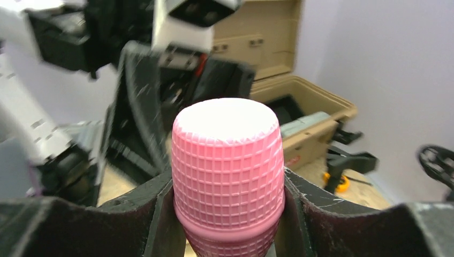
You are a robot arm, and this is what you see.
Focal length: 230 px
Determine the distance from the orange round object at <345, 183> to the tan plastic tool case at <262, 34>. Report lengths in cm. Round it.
47 cm.

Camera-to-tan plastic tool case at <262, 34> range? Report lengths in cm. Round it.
65 cm.

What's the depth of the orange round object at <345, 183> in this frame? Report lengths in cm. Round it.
61 cm.

